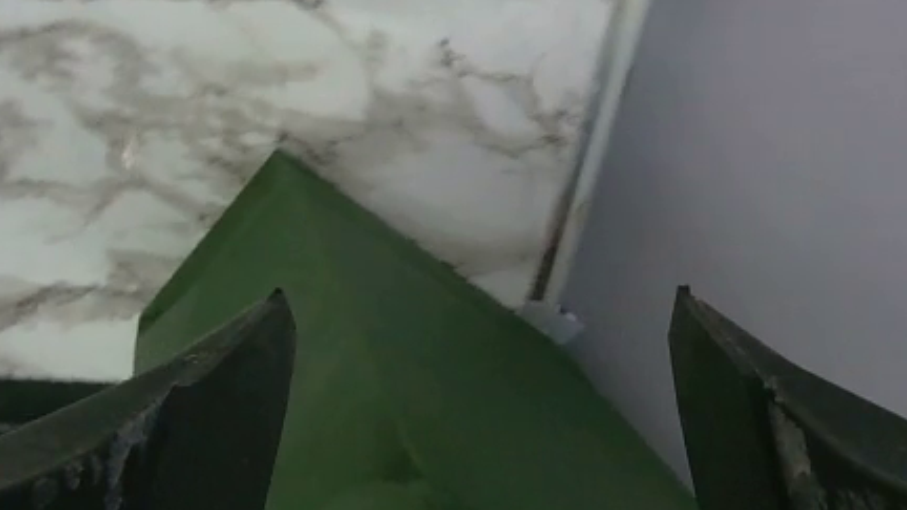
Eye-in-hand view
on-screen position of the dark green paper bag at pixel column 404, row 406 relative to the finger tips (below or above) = Below
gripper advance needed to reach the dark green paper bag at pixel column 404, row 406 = 0.9 in
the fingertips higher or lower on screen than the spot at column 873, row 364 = Higher
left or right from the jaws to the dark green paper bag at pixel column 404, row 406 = Left
